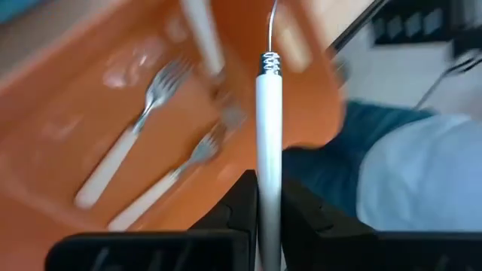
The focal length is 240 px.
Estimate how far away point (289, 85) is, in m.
0.253
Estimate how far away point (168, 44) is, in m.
0.248
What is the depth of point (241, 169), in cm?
27.5
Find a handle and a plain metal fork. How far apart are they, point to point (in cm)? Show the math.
Handle: pixel (89, 193), depth ≈ 24.3 cm
Plain metal fork: pixel (173, 74), depth ≈ 25.7 cm
Difference in the image plane ≈ 14.7 cm
Depth difference = 25.7 - 24.3 = 1.4 cm
Total distance = √(difference in the image plane² + depth difference²) = √(14.7² + 1.4²) = 14.8 cm
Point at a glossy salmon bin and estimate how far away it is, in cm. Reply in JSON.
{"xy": [72, 96], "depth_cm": 21.6}
